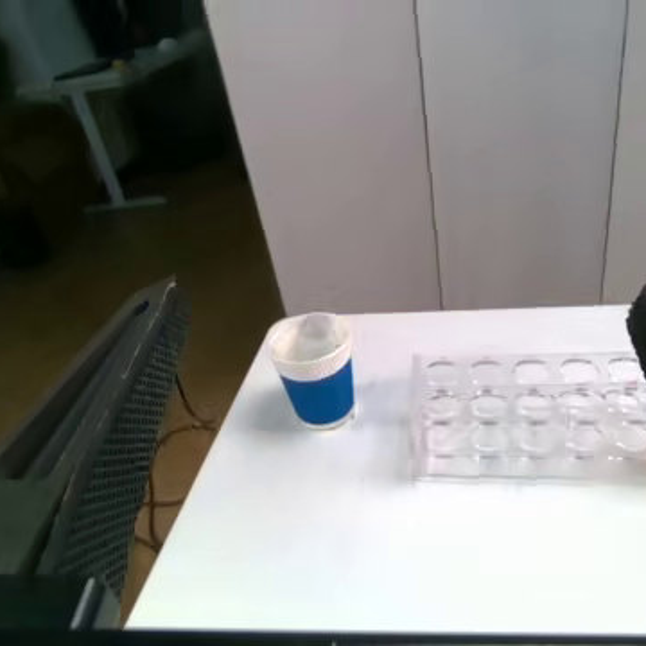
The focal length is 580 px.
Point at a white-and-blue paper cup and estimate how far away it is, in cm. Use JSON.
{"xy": [311, 340], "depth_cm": 54.0}
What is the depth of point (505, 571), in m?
0.41
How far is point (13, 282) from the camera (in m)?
2.77
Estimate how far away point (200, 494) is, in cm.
51.5
